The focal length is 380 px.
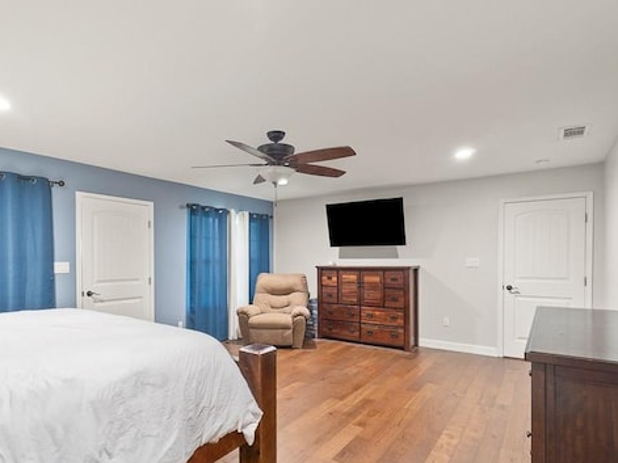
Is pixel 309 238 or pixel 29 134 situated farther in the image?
pixel 309 238

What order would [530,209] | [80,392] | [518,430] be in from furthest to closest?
[530,209] > [518,430] > [80,392]

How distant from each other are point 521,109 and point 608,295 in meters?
2.33

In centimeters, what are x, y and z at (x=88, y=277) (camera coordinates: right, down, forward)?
(-238, 49, 386)

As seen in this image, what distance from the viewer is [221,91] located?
2.29 meters

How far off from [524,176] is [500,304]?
158 cm

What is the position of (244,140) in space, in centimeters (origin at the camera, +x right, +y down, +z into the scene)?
(-56, -76, 322)

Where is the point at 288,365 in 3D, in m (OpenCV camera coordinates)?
(-0.25, 1.54, 4.33)

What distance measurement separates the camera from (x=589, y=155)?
164 inches

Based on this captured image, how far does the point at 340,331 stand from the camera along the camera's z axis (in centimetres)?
557

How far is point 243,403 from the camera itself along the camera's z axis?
1.97 meters

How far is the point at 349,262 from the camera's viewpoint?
6.02 meters

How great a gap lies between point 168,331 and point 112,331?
0.34 meters

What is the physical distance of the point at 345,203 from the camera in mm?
5756

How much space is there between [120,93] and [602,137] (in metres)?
3.80

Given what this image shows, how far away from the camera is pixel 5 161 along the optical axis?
10.7 feet

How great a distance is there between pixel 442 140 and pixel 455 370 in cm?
249

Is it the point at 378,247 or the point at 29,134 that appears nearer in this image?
the point at 29,134

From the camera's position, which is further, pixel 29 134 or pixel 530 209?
pixel 530 209

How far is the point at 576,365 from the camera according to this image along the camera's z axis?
53.5 inches

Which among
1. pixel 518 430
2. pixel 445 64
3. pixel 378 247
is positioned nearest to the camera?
pixel 445 64

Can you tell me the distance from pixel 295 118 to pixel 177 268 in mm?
3027

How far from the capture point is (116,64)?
6.37 feet
